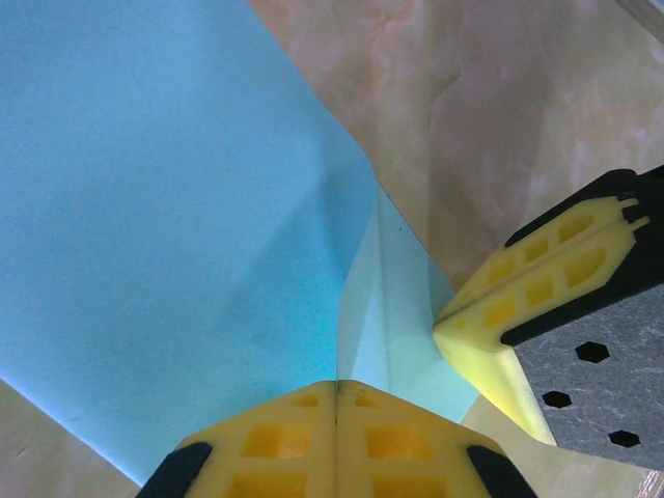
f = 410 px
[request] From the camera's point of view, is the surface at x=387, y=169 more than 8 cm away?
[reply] yep
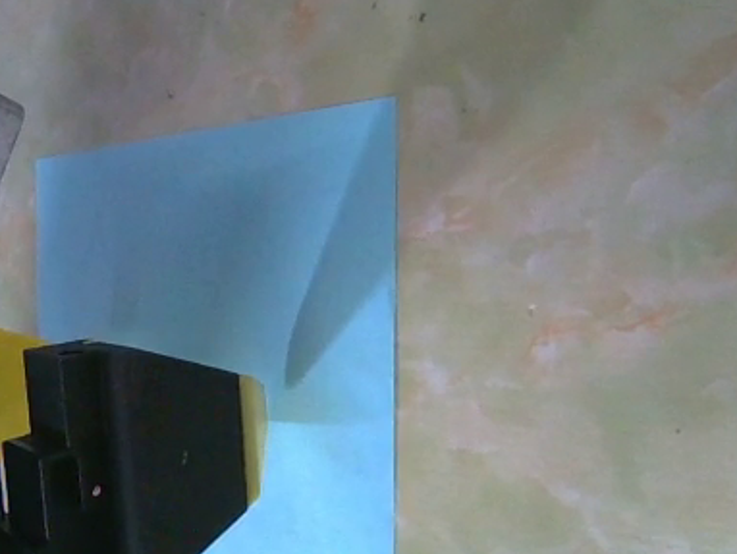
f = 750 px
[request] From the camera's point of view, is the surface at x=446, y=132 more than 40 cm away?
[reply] nope
